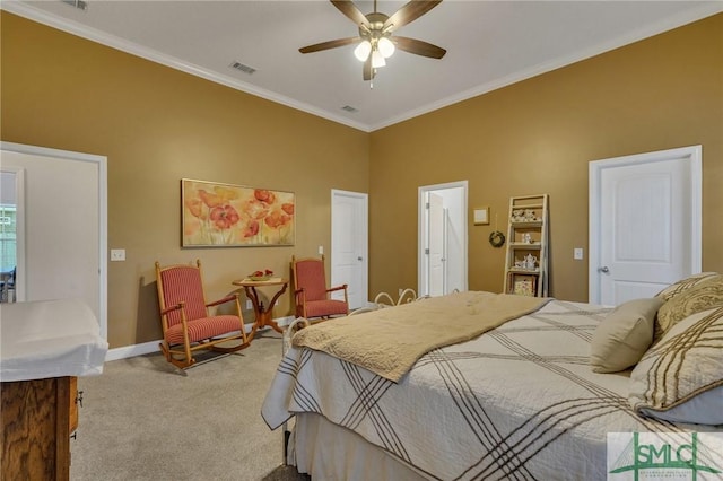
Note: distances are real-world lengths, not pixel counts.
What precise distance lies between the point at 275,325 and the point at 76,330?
335 centimetres

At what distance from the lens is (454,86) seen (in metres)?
4.38

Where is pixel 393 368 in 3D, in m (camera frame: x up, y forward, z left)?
(-0.49, 1.26, -0.12)

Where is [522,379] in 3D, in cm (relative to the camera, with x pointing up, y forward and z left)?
(-46, 109, -53)

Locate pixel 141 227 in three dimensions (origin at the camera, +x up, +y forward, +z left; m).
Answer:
(0.14, 3.55, 2.37)

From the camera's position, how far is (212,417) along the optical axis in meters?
2.31

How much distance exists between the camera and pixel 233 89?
424 centimetres

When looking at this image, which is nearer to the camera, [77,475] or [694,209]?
[77,475]

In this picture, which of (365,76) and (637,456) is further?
(365,76)

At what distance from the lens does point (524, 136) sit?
4.07m

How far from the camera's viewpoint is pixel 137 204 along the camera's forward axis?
3521mm

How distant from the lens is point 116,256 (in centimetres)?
339

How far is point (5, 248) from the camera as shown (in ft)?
9.39

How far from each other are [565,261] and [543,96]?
196 centimetres

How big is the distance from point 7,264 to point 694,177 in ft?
20.2

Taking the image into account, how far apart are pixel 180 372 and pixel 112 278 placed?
48.5 inches

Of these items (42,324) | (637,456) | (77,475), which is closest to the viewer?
(637,456)

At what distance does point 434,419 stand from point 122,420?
229cm

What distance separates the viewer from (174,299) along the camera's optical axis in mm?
3504

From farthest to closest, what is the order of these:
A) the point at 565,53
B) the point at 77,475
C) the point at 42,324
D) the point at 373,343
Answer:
the point at 565,53, the point at 77,475, the point at 373,343, the point at 42,324

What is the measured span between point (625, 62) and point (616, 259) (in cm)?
200

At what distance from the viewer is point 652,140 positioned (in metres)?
3.20

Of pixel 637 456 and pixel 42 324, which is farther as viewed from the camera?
pixel 42 324
